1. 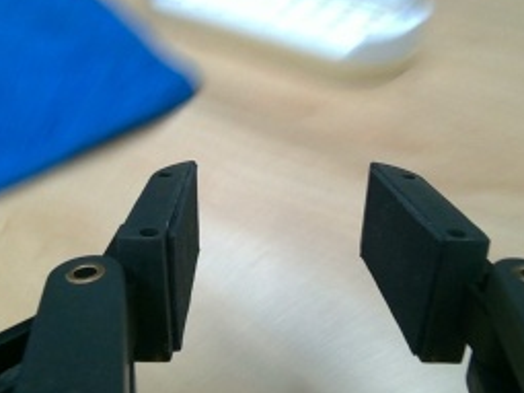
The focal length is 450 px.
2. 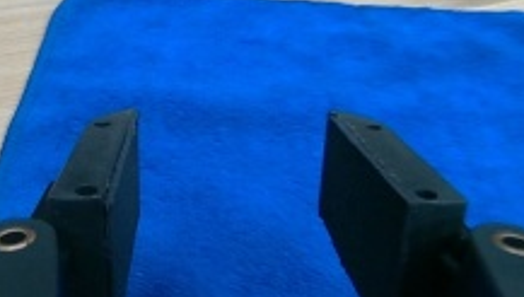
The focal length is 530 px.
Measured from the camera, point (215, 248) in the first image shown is 0.18 m away.
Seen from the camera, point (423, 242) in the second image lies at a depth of 0.08 m.
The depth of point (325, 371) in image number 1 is 0.15 m.
